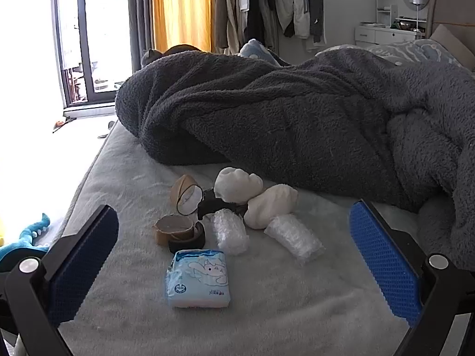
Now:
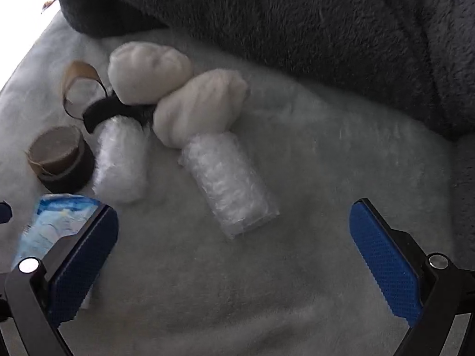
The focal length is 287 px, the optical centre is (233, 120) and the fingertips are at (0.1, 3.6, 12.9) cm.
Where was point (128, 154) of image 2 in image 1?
[238, 227]
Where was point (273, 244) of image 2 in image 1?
[325, 267]
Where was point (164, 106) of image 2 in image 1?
[254, 202]
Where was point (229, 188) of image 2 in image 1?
[300, 236]
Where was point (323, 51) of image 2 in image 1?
[333, 173]
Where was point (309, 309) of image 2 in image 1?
[351, 294]
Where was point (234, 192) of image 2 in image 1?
[303, 238]
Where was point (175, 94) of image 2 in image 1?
[259, 196]
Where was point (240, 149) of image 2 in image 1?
[300, 221]
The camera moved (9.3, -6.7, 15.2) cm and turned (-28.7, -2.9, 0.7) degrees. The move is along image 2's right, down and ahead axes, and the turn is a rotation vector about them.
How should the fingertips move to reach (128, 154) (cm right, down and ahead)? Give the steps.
Match in image 1: (238, 227)
Lens distortion: small
Corrected for the turn = (238, 227) rotated by (28.7, 2.9, -0.7) degrees = (253, 78)
Disparity in x = 253 - 128 = 125 px
Pixels from centre = 253 - 233 = 20 px
Depth = (focal length · move right - pixels from centre · move ahead) / disparity = (287 · 9.3 - 20 · 15.2) / 125 = (2669.1 - 304) / 125 = 2365.1 / 125 = 18.9 cm
Right of the camera ≈ -7.3 cm
Down from the camera ≈ 2.4 cm
Offset = (right, down, depth) - fingertips = (-7.3, 2.4, 18.9) - (0.1, 3.6, 12.9) = (-7.4, -1.2, 6.0) cm
Is that point where the fingertips would close? no
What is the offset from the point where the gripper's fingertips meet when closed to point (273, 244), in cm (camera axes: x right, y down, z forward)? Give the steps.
Match in image 1: (325, 267)
Lens distortion: too large to triangulate
Depth by eye ≈ 16.1 cm
Right of the camera ≈ 2.4 cm
Down from the camera ≈ 7.5 cm
Offset = (right, down, depth) - fingertips = (2.4, 7.5, 16.1) - (0.1, 3.6, 12.9) = (2.3, 3.9, 3.2) cm
Is that point where the fingertips would close? no
